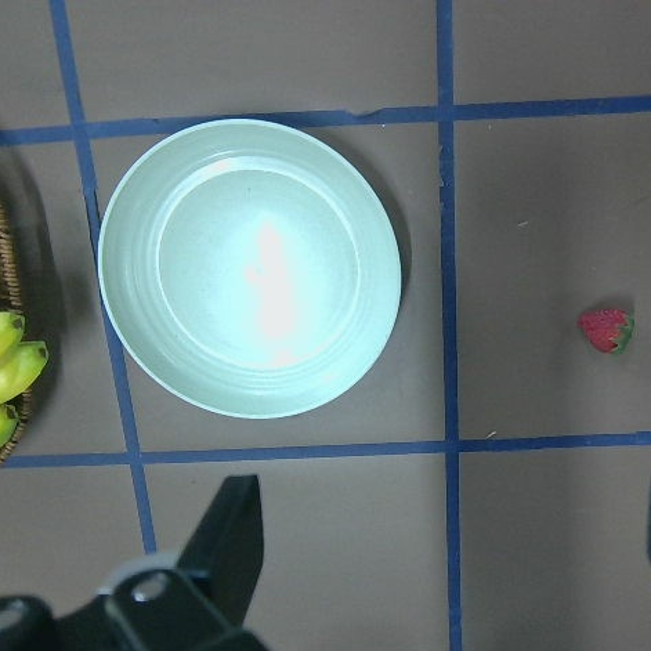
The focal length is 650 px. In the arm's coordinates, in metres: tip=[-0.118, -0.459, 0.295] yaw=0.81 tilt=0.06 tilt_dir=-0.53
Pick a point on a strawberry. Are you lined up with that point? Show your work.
Strawberry: at (607, 328)
Where the gripper would land: (428, 273)
Gap right in the image ~ 0.119 m
Gap up in the image ~ -0.035 m
Image right, in the arm's axes = (cos(yaw), sin(yaw)) = (cos(0.81), sin(0.81)) = (0.689, 0.724)
Image up, in the arm's axes = (-sin(yaw), cos(yaw)) = (-0.724, 0.689)
Move = gap right * image right + gap up * image up = 0.119 * (0.689, 0.724) + (-0.035) * (-0.724, 0.689) = (0.107, 0.062) m
Goal = tip + move = (-0.118, -0.459) + (0.107, 0.062) = (-0.011, -0.397) m
Distance to move = sqrt(0.107**2 + 0.062**2) = 0.124 m
Lined up (within 0.02 m)? 0.124 >= 0.02, so no
